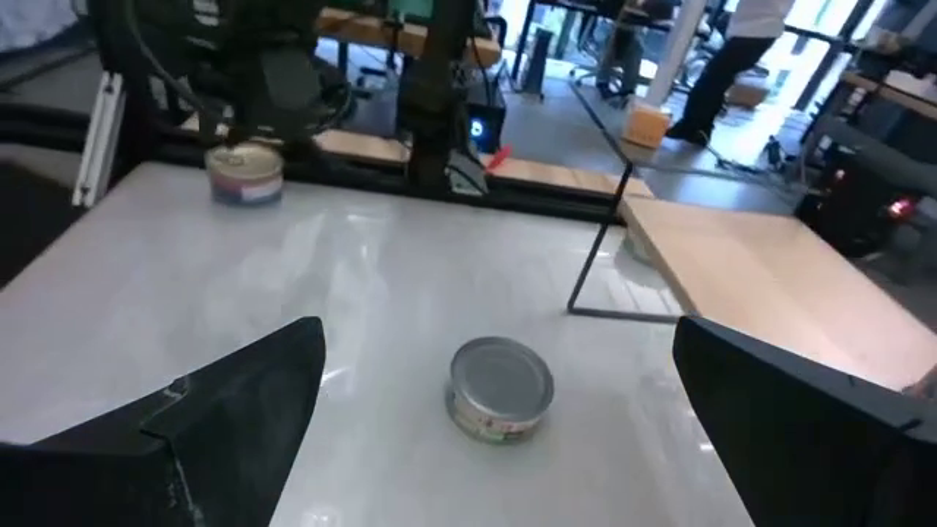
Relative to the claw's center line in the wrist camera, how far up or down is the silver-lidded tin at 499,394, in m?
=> down 0.172 m
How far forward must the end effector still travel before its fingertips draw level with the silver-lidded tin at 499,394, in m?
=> about 0.219 m
